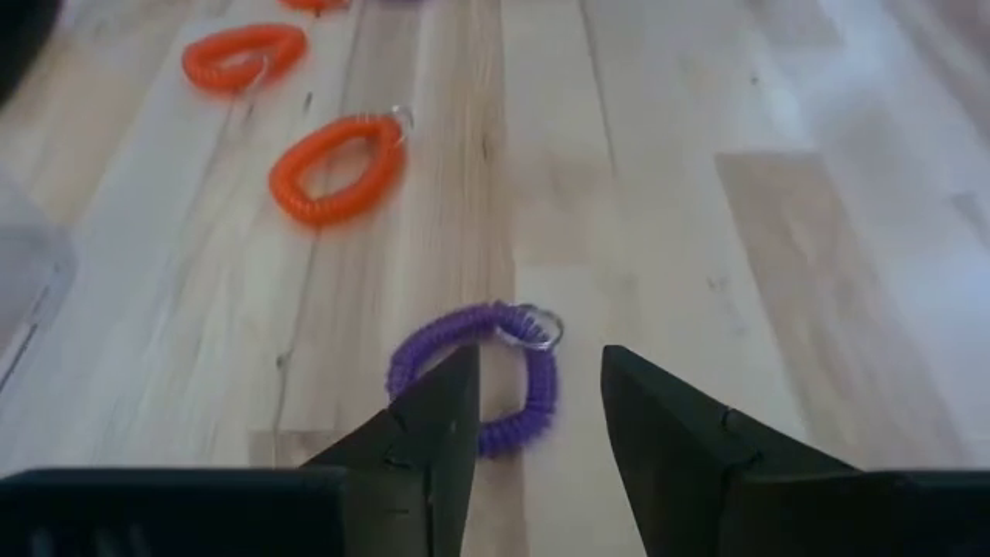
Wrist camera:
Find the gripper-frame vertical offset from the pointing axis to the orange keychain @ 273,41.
3.4 inches up
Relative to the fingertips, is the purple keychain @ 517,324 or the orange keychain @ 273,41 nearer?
the purple keychain
